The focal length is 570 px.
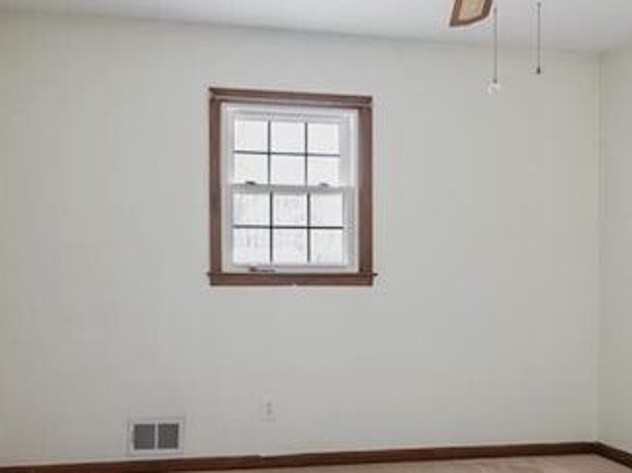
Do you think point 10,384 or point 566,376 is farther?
point 566,376

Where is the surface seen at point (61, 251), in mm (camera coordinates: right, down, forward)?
(-1390, 80, 2895)

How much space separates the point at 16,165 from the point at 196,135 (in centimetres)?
100

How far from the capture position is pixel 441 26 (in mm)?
3380

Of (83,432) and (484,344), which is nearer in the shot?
(83,432)

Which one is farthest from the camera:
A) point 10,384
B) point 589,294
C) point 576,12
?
point 589,294

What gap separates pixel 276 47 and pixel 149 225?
1.28m

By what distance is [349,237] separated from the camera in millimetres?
3496

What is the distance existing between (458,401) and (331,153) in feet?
5.52

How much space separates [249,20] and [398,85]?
0.99 meters

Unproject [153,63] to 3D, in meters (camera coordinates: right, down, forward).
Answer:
(-0.92, -0.97, 3.08)

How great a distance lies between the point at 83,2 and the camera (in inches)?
110

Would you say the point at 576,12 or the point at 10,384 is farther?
the point at 576,12

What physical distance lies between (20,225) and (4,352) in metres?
0.69

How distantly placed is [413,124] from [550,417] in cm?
200

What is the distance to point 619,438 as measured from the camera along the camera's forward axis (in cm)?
377

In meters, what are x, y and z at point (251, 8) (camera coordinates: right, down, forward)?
(-0.36, -1.20, 2.99)

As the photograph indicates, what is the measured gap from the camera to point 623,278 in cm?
379

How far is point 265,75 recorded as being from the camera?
3302mm

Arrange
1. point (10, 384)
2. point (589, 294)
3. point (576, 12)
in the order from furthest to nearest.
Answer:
point (589, 294) > point (576, 12) > point (10, 384)

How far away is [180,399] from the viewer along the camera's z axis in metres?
3.07

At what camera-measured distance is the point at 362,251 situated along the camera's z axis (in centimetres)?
345

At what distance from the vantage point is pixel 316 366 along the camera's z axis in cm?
333
